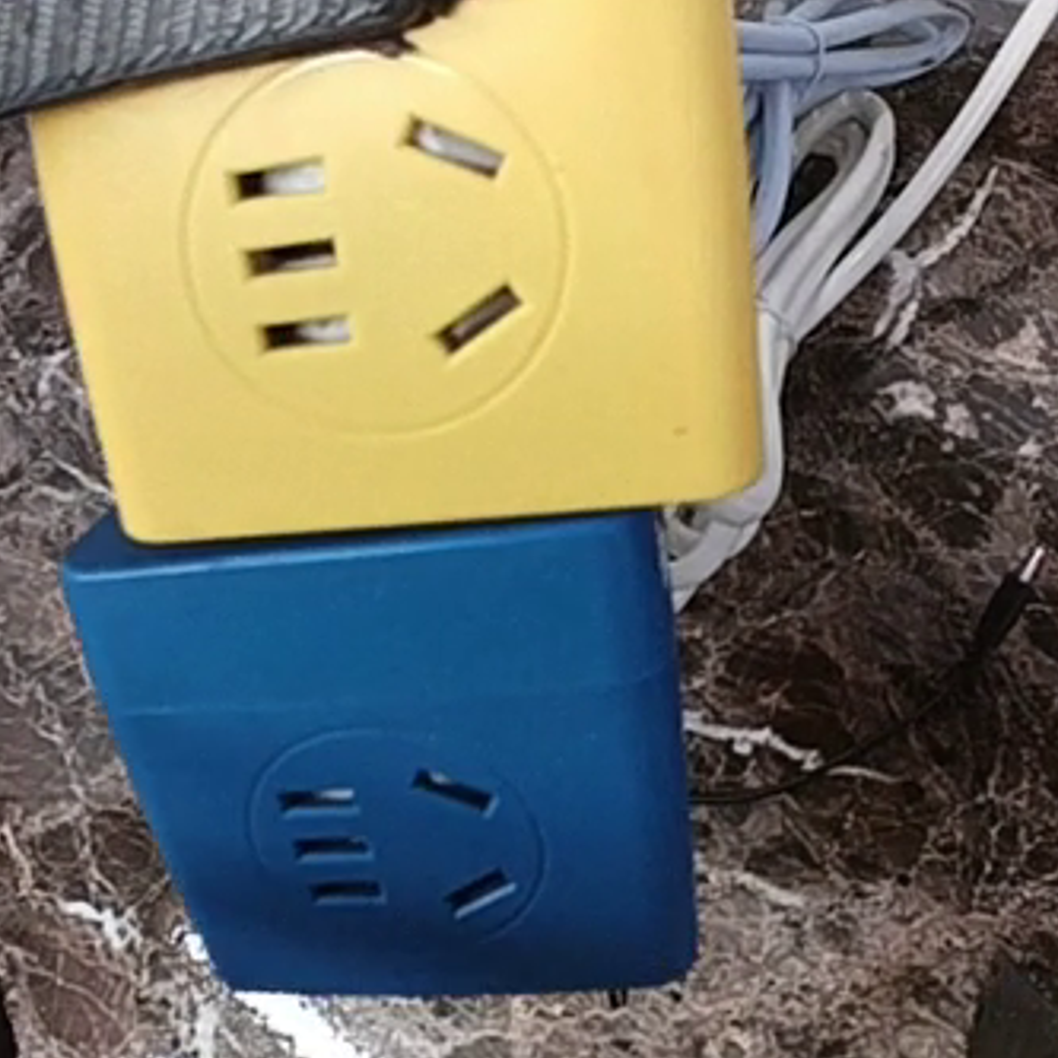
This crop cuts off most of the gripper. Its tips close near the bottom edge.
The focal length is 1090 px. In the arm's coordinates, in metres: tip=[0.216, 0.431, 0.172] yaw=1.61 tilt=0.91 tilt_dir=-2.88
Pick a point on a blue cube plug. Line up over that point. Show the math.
Blue cube plug: pixel (401, 741)
Going straight down, the gripper lands at: (711, 987)
Offset right in the picture ≈ -0.008 m
Offset up in the picture ≈ 0.028 m
Picture right, in the arm's axes = (cos(yaw), sin(yaw)) = (cos(1.61), sin(1.61)) = (-0.039, 0.999)
Picture up, in the arm's axes = (-sin(yaw), cos(yaw)) = (-0.999, -0.039)
Move = offset right × picture right + offset up × picture up = -0.008 × (-0.039, 0.999) + 0.028 × (-0.999, -0.039) = (-0.028, -0.009) m
Goal = tip + move = (0.216, 0.431) + (-0.028, -0.009) = (0.188, 0.422) m
Distance to move = √((-0.028)² + (-0.009)²) = 0.029 m
Lined up before moving (within 0.02 m)? 0.029 ≥ 0.02, so no
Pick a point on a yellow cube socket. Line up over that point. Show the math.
Yellow cube socket: pixel (430, 281)
Going straight down, the gripper lands at: (711, 987)
Offset right in the picture ≈ 0.005 m (as if seen from straight overhead; perspective puts the point's pixel left of the landing spot)
Offset up in the picture ≈ 0.057 m
Picture right, in the arm's axes = (cos(yaw), sin(yaw)) = (cos(1.61), sin(1.61)) = (-0.039, 0.999)
Picture up, in the arm's axes = (-sin(yaw), cos(yaw)) = (-0.999, -0.039)
Move = offset right × picture right + offset up × picture up = 0.005 × (-0.039, 0.999) + 0.057 × (-0.999, -0.039) = (-0.057, 0.003) m
Goal = tip + move = (0.216, 0.431) + (-0.057, 0.003) = (0.159, 0.434) m
Distance to move = √((-0.057)² + 0.003²) = 0.057 m
Lined up before moving (within 0.02 m)? 0.057 ≥ 0.02, so no
